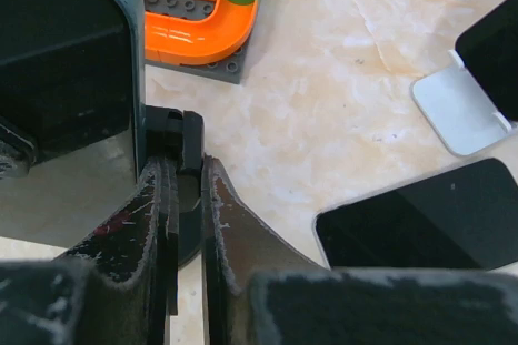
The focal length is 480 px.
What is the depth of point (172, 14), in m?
0.396
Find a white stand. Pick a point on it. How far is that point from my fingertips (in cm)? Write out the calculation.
Where the fingertips would meet: at (192, 168), depth: about 14.9 cm
White stand: at (470, 125), depth: about 35.5 cm
Forward = object depth - fingertip depth = 35.5 - 14.9 = 20.6 cm
Right of the fingertips: about 20.2 cm
Down from the fingertips: about -0.3 cm
Total distance = sqrt(forward^2 + right^2 + down^2) = sqrt(20.6^2 + 20.2^2 + (-0.3)^2) = 28.9 cm
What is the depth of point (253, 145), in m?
0.364
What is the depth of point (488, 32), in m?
0.316
